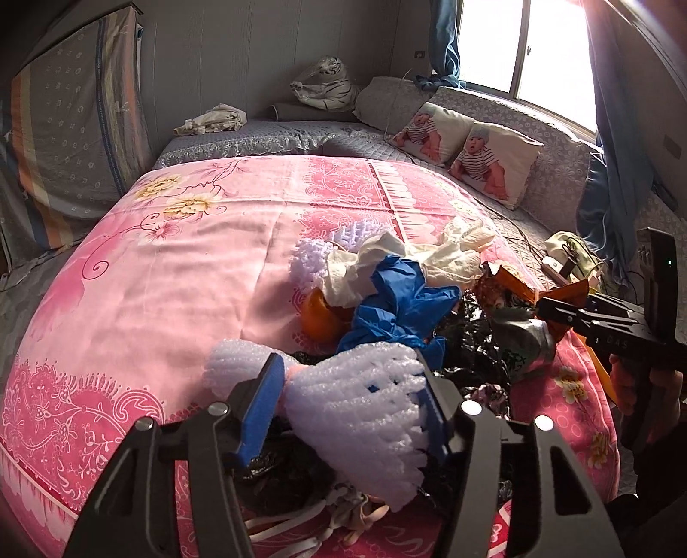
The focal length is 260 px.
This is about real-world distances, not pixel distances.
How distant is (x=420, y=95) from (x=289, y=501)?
2026 mm

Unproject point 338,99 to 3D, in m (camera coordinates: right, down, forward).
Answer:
(-0.040, -1.605, 1.778)

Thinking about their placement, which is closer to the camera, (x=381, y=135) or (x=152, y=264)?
(x=152, y=264)

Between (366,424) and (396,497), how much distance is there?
34 millimetres

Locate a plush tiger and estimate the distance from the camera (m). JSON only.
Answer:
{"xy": [326, 86], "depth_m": 1.679}

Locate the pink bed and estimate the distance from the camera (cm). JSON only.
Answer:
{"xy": [172, 275], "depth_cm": 23.8}

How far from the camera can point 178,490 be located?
10.4cm

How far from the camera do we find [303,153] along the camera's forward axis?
51.82 inches

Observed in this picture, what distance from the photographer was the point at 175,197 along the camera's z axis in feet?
1.178

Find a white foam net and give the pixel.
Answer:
(361, 408)

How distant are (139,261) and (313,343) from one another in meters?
0.238

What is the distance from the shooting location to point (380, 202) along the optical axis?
15.55 inches

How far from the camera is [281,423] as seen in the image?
105 millimetres

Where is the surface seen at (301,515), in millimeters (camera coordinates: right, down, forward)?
(-19, 100, 86)

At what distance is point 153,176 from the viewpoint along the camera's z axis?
430mm

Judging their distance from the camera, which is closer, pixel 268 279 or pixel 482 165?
pixel 268 279

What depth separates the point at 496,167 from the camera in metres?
0.912

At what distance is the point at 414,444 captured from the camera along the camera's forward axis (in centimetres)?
7.8

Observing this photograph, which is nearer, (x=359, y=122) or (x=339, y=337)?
(x=339, y=337)

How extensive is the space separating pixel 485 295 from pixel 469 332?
0.093 meters

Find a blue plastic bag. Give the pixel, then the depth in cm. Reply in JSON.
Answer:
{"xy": [399, 309], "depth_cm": 16.0}
